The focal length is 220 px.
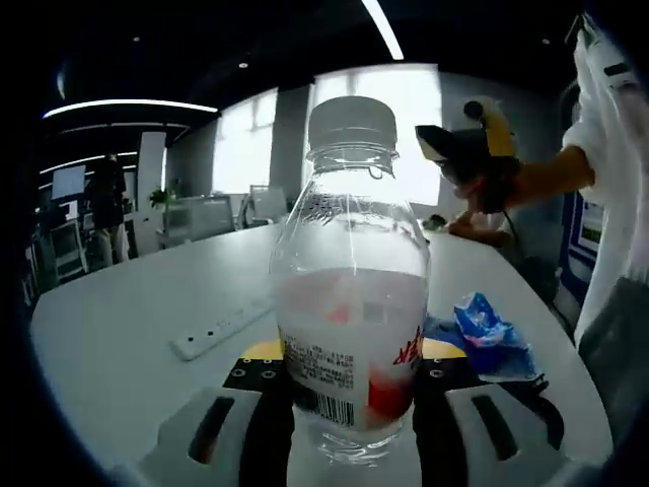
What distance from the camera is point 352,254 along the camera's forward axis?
0.069 meters

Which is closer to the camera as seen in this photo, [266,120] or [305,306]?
[305,306]

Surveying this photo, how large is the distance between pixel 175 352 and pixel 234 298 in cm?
17.1

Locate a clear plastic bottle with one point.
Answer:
(350, 284)

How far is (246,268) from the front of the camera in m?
0.505

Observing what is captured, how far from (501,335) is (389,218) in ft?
0.871

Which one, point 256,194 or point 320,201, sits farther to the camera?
point 256,194

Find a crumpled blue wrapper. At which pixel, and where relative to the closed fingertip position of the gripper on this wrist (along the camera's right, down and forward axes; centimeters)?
(492, 340), offset (19.3, 6.7, 9.0)

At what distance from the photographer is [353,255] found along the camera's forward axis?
69mm

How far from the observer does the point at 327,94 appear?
232.6 centimetres

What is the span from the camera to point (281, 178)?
9.300 ft

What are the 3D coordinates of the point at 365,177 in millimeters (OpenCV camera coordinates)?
(8, -28, 79)

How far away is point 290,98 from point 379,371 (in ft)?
11.223

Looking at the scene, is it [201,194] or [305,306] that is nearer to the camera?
[305,306]

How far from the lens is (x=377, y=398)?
68mm

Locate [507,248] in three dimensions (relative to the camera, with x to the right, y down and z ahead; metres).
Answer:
(0.869, -0.012, 0.921)

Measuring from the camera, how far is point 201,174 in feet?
11.992

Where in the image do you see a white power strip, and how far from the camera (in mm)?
(218, 330), 264 mm

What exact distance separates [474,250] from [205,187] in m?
4.699

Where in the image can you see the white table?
(132, 335)

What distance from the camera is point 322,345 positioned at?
6.9 centimetres
